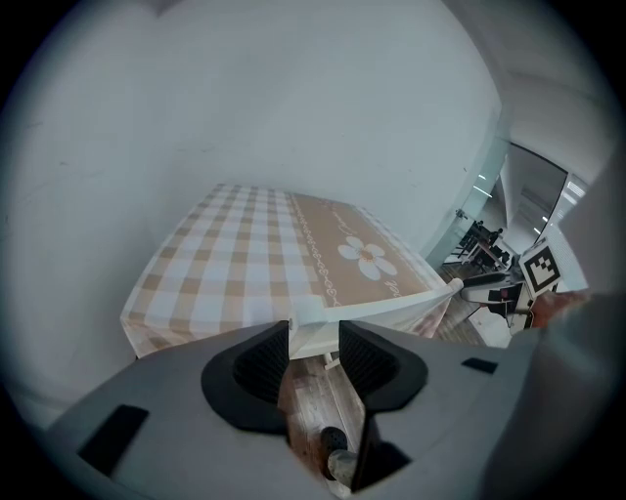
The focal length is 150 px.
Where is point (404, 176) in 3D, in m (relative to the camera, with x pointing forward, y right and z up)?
(0.815, 0.599, 0.479)

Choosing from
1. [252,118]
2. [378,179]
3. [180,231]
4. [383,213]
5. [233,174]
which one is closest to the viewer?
[180,231]

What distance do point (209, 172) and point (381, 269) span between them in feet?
2.56

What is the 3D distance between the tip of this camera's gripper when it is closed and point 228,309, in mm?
146

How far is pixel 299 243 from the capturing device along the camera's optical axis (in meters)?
0.35

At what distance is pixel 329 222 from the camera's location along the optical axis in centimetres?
49.7

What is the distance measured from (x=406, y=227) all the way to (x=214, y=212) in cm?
130.8

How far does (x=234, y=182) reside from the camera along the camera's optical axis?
59.8 cm

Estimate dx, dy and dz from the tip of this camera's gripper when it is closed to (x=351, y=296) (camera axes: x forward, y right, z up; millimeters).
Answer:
(153, 64, -35)

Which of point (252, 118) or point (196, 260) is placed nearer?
point (196, 260)

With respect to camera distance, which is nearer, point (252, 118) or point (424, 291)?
point (424, 291)

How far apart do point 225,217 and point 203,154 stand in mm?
430

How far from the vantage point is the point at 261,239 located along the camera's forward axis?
320 mm

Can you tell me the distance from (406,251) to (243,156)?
0.78 metres

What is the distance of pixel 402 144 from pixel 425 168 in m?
0.31

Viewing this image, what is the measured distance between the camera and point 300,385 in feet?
2.04

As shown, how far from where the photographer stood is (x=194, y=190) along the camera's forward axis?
1.845 ft

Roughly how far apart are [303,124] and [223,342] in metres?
0.75

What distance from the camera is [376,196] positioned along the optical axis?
857 mm

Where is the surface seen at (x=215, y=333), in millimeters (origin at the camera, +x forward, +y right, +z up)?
(151, -122, -107)

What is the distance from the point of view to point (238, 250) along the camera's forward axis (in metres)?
0.27

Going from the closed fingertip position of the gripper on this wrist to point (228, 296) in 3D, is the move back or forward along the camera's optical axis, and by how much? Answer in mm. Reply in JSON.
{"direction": "forward", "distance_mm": 83}

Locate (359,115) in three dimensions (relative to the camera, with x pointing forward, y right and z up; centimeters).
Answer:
(54.2, 22.3, 64.1)

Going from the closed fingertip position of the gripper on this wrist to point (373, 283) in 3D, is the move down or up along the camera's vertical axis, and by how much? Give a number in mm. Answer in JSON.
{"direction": "down", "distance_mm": 23}

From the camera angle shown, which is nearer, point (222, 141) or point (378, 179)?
point (222, 141)

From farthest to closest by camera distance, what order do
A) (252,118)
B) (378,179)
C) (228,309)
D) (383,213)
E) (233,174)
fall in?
(383,213) > (378,179) > (233,174) > (252,118) > (228,309)

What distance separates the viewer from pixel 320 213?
53.5cm
